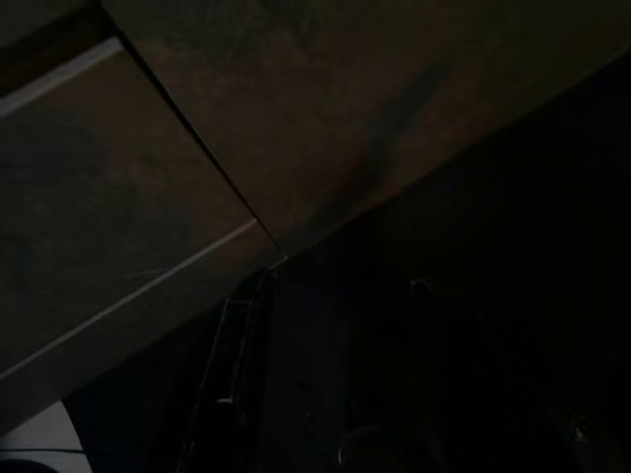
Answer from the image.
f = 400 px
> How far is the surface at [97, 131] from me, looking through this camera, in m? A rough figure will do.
About 0.18 m from the camera.
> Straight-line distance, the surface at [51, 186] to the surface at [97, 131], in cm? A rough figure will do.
~4 cm
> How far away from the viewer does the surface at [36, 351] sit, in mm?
Around 388 mm.
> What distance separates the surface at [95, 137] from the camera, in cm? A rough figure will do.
About 18 cm from the camera.
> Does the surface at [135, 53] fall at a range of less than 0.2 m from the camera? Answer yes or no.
Yes
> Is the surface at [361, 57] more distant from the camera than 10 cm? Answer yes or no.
Yes
